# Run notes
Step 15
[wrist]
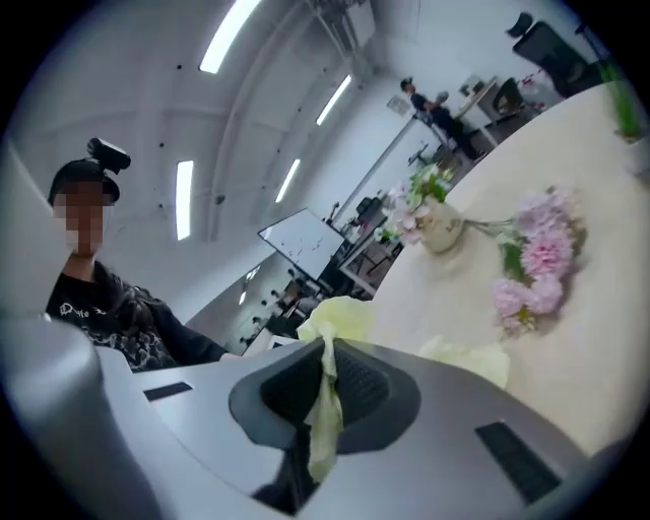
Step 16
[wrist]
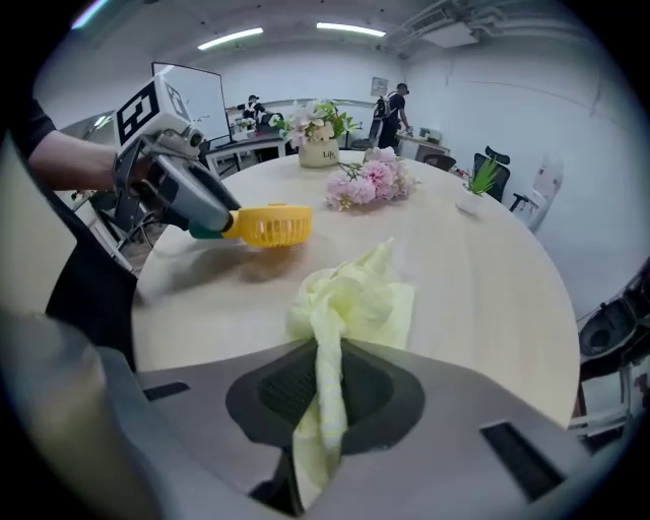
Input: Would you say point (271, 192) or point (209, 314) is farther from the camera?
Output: Point (271, 192).
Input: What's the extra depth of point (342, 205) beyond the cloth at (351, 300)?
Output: Approx. 0.11 m.
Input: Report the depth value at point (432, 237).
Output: Approx. 0.20 m.
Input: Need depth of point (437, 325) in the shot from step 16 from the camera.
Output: Approx. 0.12 m.
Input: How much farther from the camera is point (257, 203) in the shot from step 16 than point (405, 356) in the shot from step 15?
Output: 0.20 m.
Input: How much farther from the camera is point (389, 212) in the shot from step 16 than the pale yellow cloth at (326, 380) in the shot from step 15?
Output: 0.15 m.
